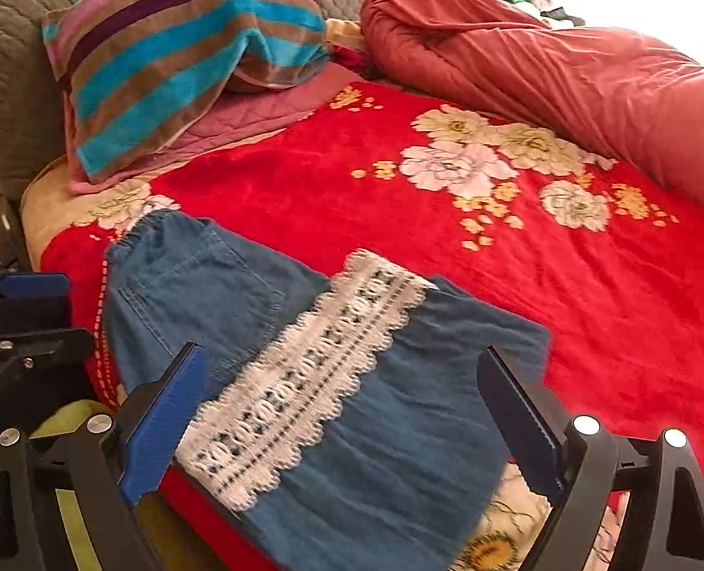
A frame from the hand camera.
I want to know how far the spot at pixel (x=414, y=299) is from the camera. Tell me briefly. 25.8cm from the camera.
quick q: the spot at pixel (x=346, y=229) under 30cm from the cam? No
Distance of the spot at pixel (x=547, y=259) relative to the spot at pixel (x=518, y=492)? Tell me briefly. Straight line: 24.3cm.
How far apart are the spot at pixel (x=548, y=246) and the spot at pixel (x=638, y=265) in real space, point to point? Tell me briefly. approx 13.0cm
